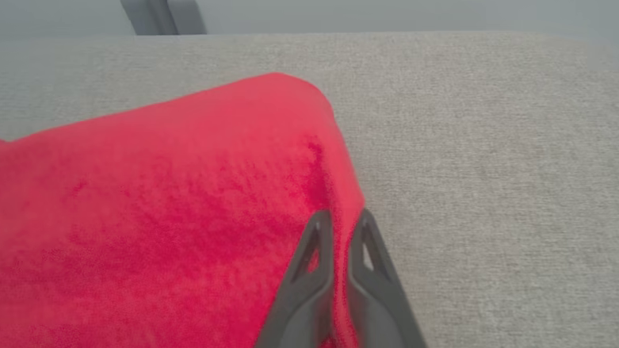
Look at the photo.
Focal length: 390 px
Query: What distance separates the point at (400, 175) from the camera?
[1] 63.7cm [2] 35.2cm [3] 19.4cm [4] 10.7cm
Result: 3
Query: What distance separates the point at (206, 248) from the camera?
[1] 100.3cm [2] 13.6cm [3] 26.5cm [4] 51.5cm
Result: 2
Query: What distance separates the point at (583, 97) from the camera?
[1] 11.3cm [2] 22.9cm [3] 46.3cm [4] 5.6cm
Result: 2
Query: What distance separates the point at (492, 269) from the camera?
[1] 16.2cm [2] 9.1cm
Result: 1
